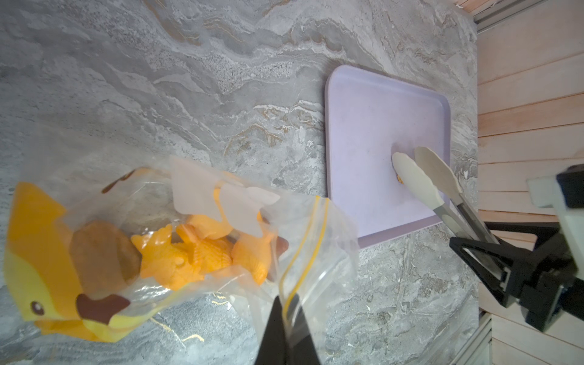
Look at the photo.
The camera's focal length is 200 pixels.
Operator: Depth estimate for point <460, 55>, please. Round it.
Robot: 0.43 m
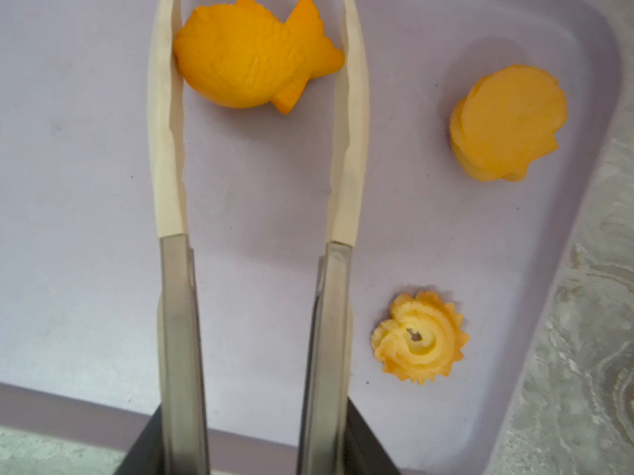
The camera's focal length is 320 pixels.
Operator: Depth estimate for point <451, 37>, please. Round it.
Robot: 0.15 m
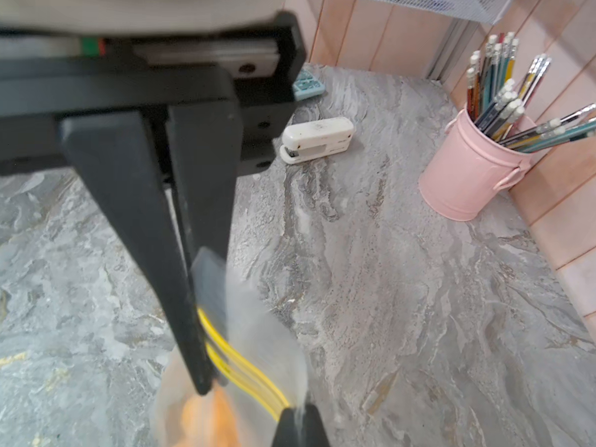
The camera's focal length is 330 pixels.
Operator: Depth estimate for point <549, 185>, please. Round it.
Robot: 0.48 m
